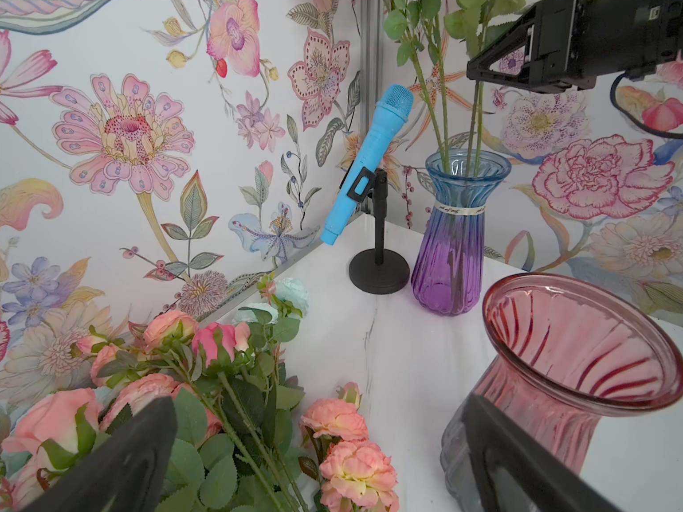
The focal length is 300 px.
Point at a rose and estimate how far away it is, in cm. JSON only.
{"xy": [331, 416], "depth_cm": 30.0}
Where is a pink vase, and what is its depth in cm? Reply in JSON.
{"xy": [586, 362], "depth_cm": 20.4}
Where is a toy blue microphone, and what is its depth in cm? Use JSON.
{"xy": [394, 107], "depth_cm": 39.8}
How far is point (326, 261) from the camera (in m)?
0.606
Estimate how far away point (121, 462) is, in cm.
7.1
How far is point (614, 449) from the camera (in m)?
0.316
